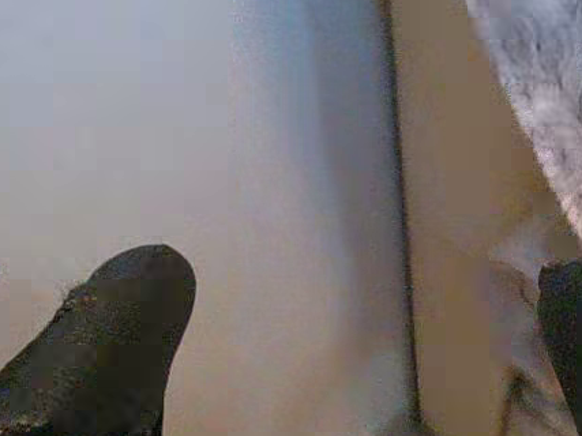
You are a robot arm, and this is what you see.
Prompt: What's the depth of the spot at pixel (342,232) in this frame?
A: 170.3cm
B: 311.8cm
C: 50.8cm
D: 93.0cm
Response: C

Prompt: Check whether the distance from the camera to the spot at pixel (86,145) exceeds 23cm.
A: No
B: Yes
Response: B

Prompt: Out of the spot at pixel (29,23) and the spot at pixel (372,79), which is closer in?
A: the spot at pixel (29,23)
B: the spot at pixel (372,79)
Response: A

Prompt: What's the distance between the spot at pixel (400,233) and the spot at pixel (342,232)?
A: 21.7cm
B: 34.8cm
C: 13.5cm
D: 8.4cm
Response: D

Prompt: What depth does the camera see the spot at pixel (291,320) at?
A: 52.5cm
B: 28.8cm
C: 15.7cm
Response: A

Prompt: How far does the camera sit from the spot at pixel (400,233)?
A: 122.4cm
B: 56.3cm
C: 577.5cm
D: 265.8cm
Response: B

